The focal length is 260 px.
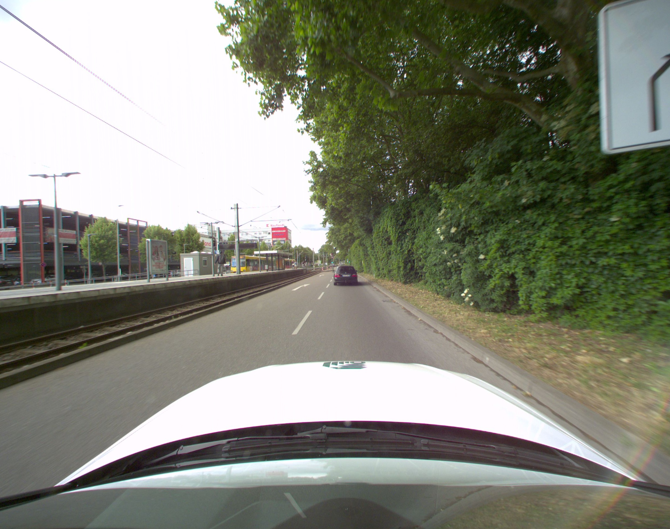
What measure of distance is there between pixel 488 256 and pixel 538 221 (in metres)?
1.32

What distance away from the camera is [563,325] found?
4956mm

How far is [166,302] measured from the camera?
12.7 metres

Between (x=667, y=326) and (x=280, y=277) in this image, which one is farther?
(x=280, y=277)

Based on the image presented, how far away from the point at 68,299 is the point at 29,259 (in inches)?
1762

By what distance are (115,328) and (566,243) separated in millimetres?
11609

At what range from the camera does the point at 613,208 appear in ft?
14.3

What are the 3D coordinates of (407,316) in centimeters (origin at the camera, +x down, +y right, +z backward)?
(147, 208, -748)

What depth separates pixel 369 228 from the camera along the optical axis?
841 inches

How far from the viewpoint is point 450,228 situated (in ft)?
23.3

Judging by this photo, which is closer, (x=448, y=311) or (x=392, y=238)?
(x=448, y=311)

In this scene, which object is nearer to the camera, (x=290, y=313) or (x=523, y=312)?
(x=523, y=312)

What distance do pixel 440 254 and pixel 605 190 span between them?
157 inches

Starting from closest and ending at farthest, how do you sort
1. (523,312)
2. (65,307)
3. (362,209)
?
(523,312)
(65,307)
(362,209)

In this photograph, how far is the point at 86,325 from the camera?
28.1ft

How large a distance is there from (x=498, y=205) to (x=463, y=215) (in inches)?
44.6

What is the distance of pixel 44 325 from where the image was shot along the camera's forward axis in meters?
7.65

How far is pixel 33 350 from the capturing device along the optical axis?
5928mm

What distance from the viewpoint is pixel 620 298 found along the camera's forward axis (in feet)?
14.8

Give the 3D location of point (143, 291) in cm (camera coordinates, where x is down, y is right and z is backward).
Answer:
(104, -753, -1047)

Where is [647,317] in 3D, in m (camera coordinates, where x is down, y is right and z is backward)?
(0.85, 5.07, -4.13)

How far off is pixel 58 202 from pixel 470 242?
14.1 meters

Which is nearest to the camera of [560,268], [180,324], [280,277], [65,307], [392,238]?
[560,268]
